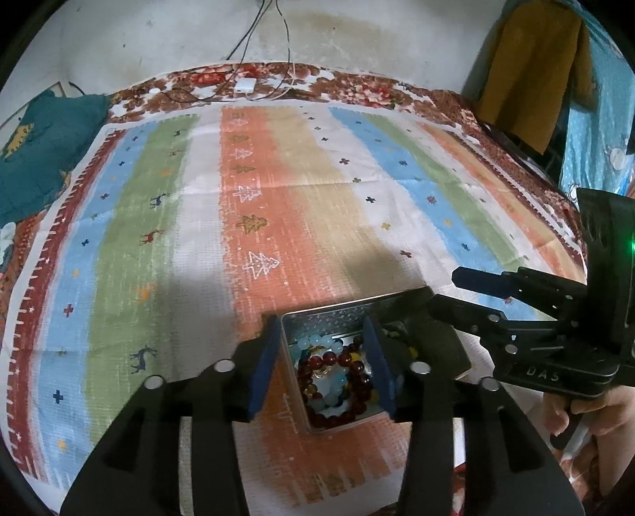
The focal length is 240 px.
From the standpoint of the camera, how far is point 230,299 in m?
0.24

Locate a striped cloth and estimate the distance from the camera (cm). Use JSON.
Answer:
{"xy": [278, 206], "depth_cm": 34.0}

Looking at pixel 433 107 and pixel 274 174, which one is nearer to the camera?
pixel 274 174

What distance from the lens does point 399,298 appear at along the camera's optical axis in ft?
0.69

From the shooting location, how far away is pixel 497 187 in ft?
1.91

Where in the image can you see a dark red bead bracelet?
(345,382)

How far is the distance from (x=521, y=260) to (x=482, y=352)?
0.28m

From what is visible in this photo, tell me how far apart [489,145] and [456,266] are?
3.105 feet

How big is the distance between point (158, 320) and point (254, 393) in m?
0.20

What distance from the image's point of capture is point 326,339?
22.3cm

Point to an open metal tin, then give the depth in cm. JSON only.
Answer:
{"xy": [314, 317], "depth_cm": 19.1}

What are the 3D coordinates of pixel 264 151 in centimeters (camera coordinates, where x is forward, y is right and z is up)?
(43.2, -11.1, 21.6)

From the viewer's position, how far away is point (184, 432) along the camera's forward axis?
0.14 metres

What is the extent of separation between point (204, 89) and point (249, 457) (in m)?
0.96

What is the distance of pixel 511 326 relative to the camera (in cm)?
9.9

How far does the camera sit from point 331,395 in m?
0.19

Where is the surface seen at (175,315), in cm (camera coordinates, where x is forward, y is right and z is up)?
(21.2, -14.9, -5.4)

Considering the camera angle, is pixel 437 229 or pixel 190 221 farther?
pixel 437 229

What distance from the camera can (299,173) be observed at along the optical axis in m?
0.40
